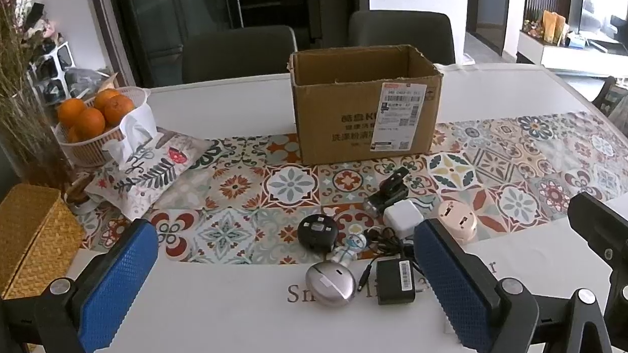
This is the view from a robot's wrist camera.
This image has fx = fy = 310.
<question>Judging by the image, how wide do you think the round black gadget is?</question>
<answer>A gripper closing on the round black gadget needs an opening of about 5.3 centimetres.</answer>
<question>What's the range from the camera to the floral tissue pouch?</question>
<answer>The floral tissue pouch has a depth from the camera of 48.7 centimetres.</answer>
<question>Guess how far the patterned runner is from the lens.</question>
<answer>The patterned runner appears at a camera distance of 42.5 centimetres.</answer>
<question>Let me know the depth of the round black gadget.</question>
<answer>The range from the camera to the round black gadget is 38.6 centimetres.</answer>
